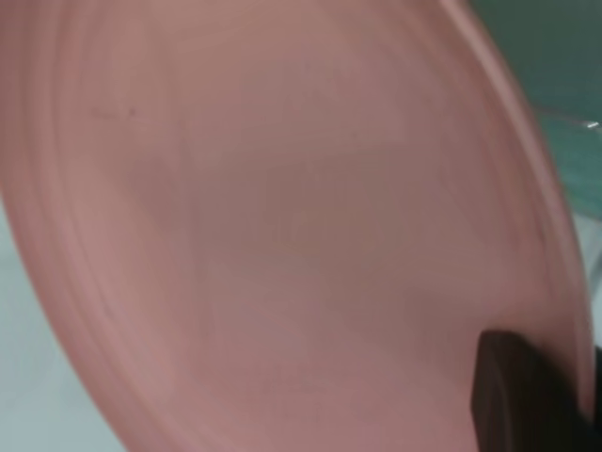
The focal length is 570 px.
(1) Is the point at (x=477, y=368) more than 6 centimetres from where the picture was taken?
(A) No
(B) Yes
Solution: B
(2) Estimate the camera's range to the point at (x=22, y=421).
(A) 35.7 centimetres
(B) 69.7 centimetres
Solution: A
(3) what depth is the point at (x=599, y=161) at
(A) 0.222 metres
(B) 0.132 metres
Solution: A
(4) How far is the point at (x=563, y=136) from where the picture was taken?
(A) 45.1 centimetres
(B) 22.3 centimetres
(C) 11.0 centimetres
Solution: B
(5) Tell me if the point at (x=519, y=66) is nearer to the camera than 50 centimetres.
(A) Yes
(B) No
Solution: A
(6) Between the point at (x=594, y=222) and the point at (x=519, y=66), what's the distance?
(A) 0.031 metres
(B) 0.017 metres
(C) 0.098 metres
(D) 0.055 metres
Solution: C
